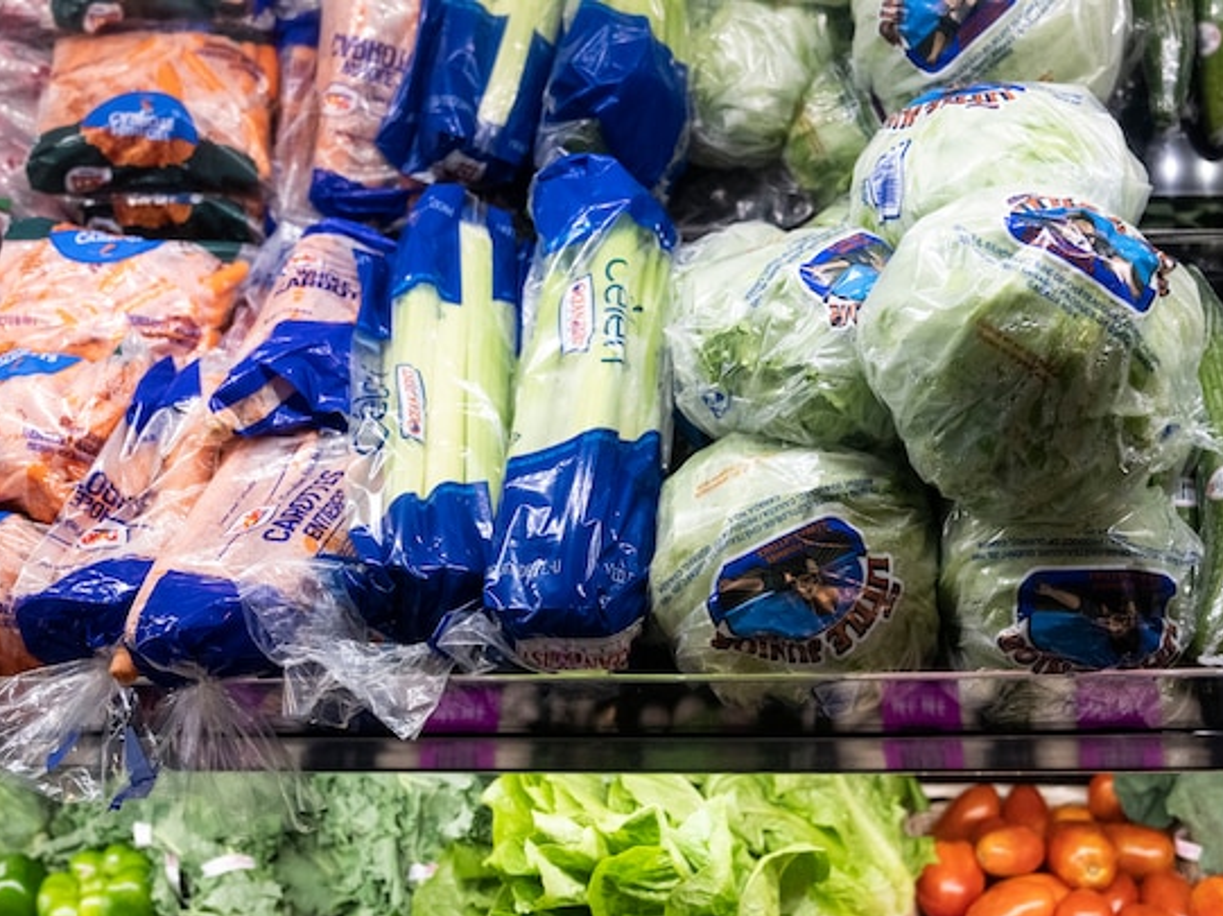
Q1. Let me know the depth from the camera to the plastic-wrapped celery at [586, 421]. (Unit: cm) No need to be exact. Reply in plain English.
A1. Approximately 91 cm.

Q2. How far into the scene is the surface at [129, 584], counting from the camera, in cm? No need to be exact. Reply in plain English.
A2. It's roughly 90 cm from the lens.

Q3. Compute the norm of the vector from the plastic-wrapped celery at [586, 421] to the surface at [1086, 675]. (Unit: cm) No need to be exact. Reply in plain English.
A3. Roughly 30 cm in a straight line.

